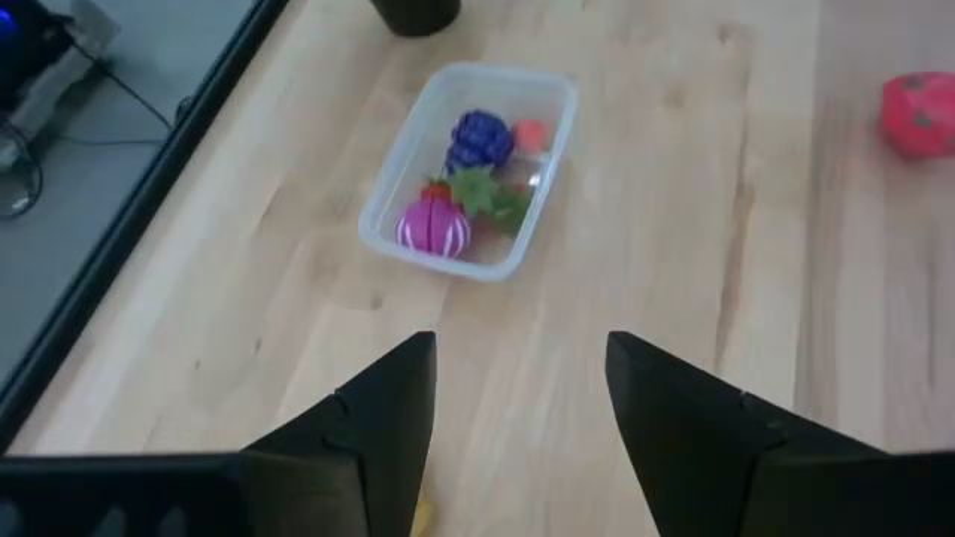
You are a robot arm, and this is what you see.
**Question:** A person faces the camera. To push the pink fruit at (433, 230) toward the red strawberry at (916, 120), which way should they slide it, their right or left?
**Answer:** left

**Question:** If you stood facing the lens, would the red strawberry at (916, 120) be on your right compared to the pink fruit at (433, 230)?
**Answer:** no

